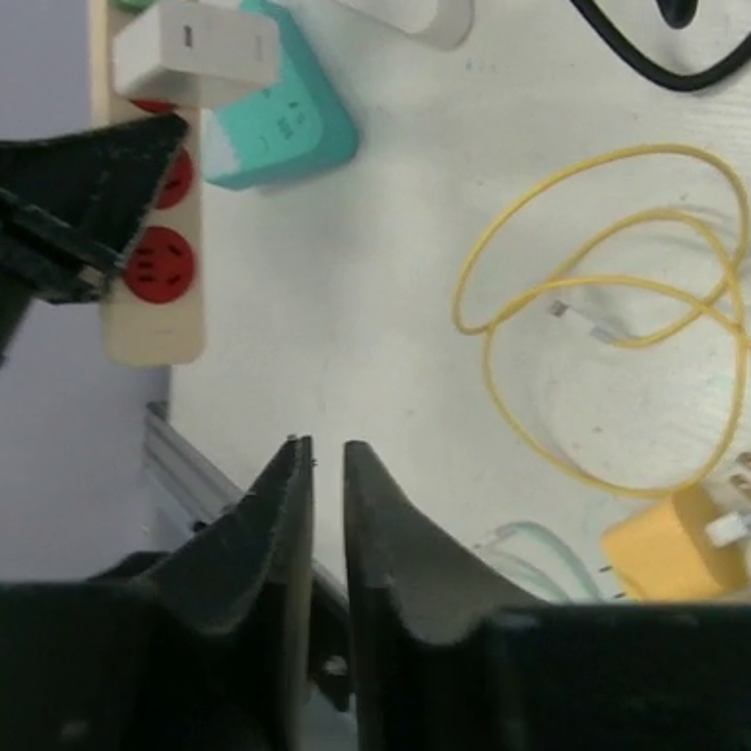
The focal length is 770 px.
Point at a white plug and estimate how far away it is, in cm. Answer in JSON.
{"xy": [187, 51], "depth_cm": 30.2}
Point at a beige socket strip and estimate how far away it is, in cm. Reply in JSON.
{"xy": [144, 332], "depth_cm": 36.0}
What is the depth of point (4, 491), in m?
0.76
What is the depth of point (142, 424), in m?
0.82
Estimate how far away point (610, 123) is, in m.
0.34
